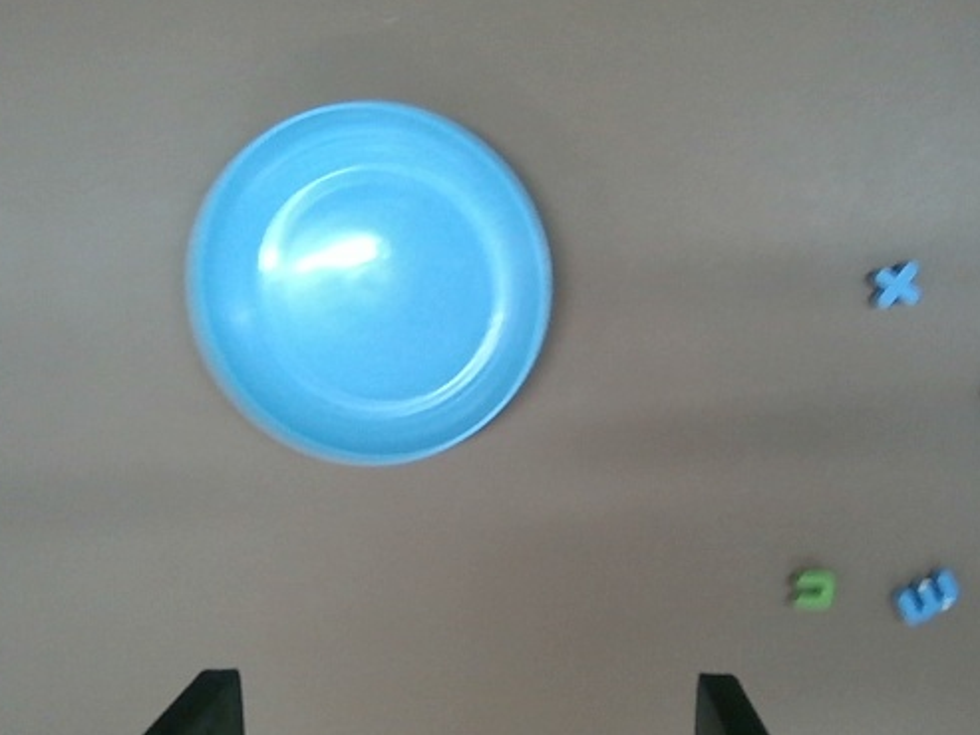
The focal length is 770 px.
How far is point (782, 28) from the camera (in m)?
0.429
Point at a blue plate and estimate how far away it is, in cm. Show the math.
Location: (372, 259)
Opposite edges: (187, 283), (549, 283)
Size in the image = 549 - 187 = 362 px
True size ≈ 20.1 cm
Depth = focal length · true size / size in the image = 770 · 20.1 / 362 = 42.8 cm
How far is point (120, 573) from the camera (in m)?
0.486
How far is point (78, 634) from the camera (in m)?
0.494
